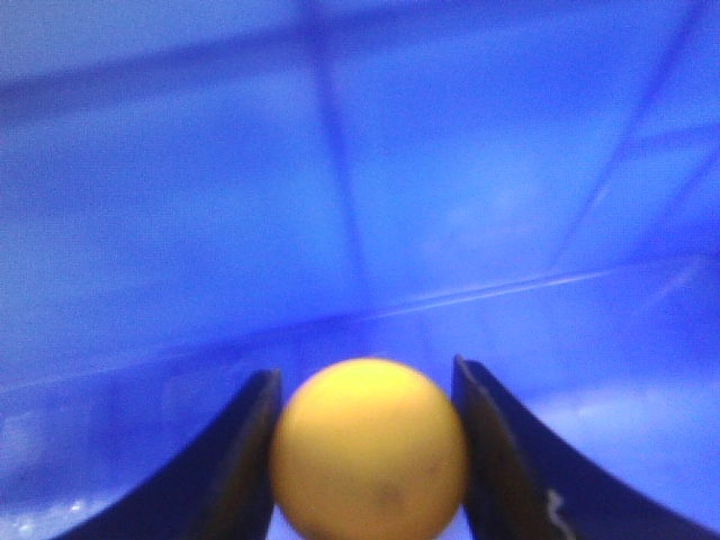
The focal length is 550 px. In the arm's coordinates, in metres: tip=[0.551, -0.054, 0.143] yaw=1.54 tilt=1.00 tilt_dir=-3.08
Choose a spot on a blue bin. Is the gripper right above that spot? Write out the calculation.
Blue bin: pixel (361, 169)
Spot straight below the gripper: (367, 407)
Offset right in the image ≈ 0.005 m
Offset up in the image ≈ 0.042 m
Image right, in the arm's axes = (cos(yaw), sin(yaw)) = (cos(1.54), sin(1.54)) = (0.031, 1.000)
Image up, in the arm's axes = (-sin(yaw), cos(yaw)) = (-1.000, 0.031)
Move = offset right · image right + offset up · image up = 0.005 · (0.031, 1.000) + 0.042 · (-1.000, 0.031) = (-0.042, 0.006) m
Target = tip + move = (0.551, -0.054) + (-0.042, 0.006) = (0.509, -0.048) m
Length of the move = √((-0.042)² + 0.006²) = 0.042 m
Lined up (within 0.02 m)? 0.042 ≥ 0.02, so no
